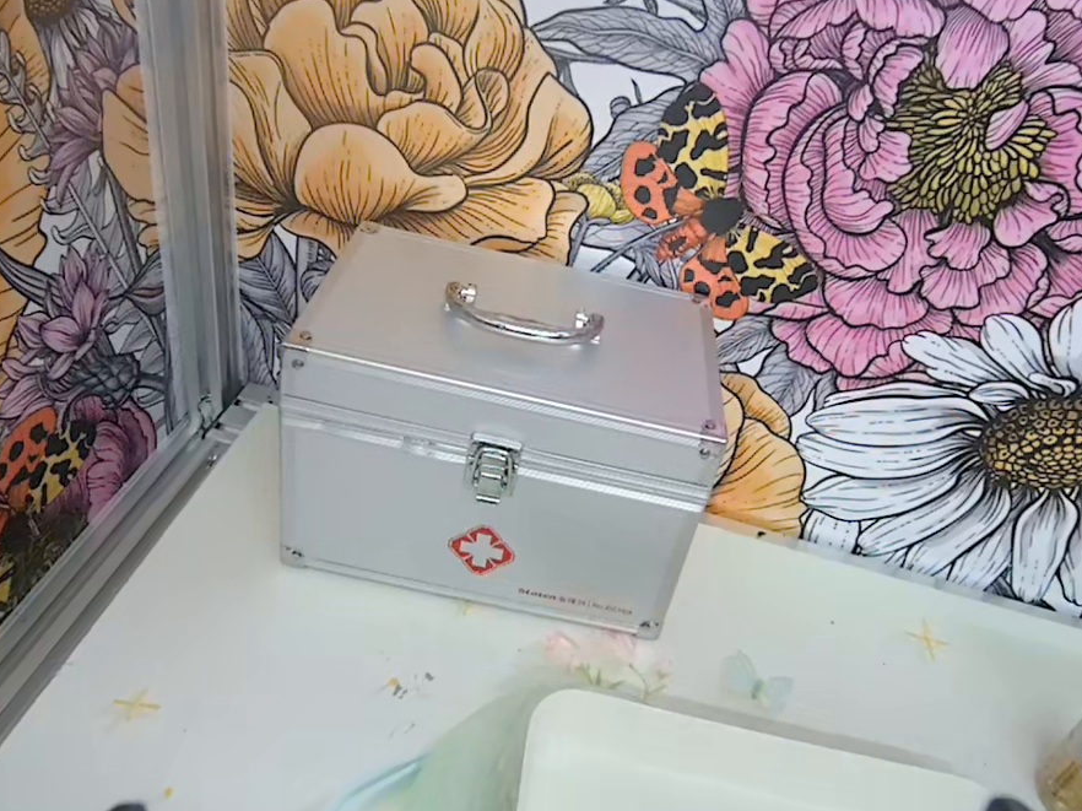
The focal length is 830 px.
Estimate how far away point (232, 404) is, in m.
0.690
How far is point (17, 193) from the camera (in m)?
0.444
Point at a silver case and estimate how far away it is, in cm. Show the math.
Pixel: (407, 392)
Edges: (281, 384), (717, 472)
Size in the image = sqrt((717 - 281)**2 + (472 - 384)**2) = 445 px
Actual size ~ 24.9 cm
Depth = focal length * actual size / size in the image = 830 * 24.9 / 445 = 46.4 cm
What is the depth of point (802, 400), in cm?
61.2
